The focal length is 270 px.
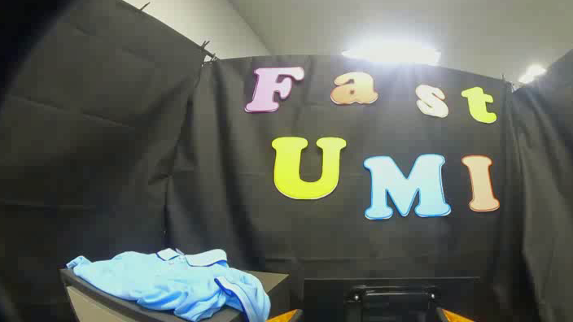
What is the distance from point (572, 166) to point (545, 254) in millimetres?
456

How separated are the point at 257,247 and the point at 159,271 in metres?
0.697

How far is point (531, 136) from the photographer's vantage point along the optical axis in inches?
35.84

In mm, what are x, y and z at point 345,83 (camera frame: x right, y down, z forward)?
(275, -472, 1325)

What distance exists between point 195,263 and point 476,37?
116.86 inches

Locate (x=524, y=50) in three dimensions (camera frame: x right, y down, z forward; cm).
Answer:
(223.0, -157.0, 174.8)

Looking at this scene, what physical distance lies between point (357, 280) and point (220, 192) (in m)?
0.830

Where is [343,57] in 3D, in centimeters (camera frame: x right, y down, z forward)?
(26.8, -69.5, 141.8)

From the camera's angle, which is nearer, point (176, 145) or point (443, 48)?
point (176, 145)

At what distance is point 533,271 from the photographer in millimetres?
593

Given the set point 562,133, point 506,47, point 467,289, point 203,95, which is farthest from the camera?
point 506,47

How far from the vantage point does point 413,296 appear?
15.35 inches

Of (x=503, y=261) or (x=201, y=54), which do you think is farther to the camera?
(x=201, y=54)

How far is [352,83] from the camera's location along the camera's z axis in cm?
131.9

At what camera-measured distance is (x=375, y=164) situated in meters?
1.075

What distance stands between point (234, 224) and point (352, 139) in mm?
667

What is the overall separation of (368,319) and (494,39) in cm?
295.2

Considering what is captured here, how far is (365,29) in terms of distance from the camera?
2.337 meters

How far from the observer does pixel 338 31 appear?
243.5cm

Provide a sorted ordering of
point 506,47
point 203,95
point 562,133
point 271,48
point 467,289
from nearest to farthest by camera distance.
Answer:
point 467,289
point 562,133
point 203,95
point 506,47
point 271,48

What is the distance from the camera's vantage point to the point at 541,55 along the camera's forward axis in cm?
167.5

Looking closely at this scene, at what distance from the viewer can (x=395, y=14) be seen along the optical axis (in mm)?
2018

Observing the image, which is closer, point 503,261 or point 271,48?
point 503,261
